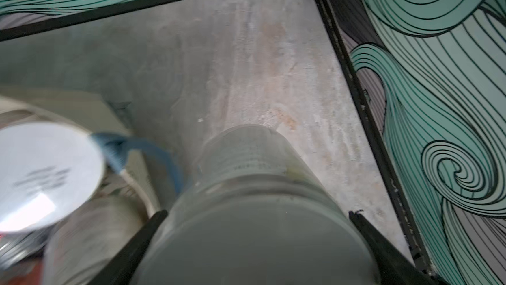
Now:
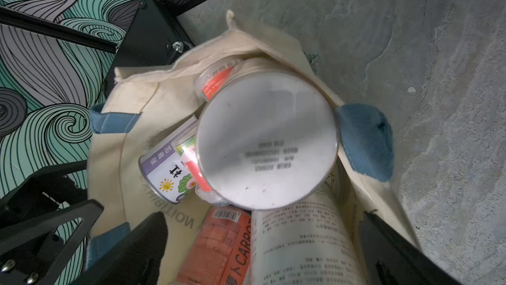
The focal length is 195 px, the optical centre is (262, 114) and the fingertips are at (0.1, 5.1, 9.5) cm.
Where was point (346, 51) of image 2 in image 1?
[155, 98]
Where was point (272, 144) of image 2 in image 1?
[43, 171]
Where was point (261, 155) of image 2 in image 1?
[31, 182]
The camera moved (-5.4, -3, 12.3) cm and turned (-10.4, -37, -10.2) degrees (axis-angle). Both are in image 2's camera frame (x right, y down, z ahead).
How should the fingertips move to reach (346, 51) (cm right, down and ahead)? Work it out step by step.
Match in image 1: (155, 98)
Lens distortion: small
With the camera's turn undone = (155, 98) rotated by (10.4, 37, 10.2) degrees = (296, 58)
Disparity in x = 296 − 346 = -50 px
Pixels from centre = 296 − 262 = 34 px
Depth = (focal length × move right − pixels from centre × move ahead) ÷ disparity = (195 × (-5.4) − 34 × 12.3) ÷ (-50) = (-1053 − 418.2) ÷ (-50) = -1471.2 ÷ (-50) = 29.4 cm
Right of the camera ≈ 12.6 cm
Down from the camera ≈ -8.9 cm
Offset = (right, down, depth) − fingertips = (12.6, -8.9, 29.4) − (0.1, 5.1, 9.5) = (12.5, -14.0, 19.9) cm
Would the fingertips close on that exact spot? no
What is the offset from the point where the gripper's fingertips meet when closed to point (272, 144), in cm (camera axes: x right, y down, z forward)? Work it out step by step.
Match in image 1: (43, 171)
Lens distortion: small
With the camera's turn undone = (43, 171) rotated by (10.4, 37, 10.2) degrees = (223, 104)
Disparity in x = 223 − 272 = -49 px
Pixels from centre = 223 − 262 = -39 px
Depth = (focal length × move right − pixels from centre × move ahead) ÷ disparity = (195 × (-5.4) − (-39) × 12.3) ÷ (-49) = (-1053 − (-479.7)) ÷ (-49) = -573.3 ÷ (-49) = 11.7 cm
Right of the camera = (x − centre x) × depth ÷ focal length = (272 − 262) × 11.7 ÷ 195 = 0.6 cm
Down from the camera = (y − centre y) × depth ÷ focal length = (144 − 114) × 11.7 ÷ 195 = 1.8 cm
Offset = (right, down, depth) − fingertips = (0.6, 1.8, 11.7) − (0.1, 5.1, 9.5) = (0.5, -3.3, 2.2) cm
Would the fingertips close on that exact spot? no
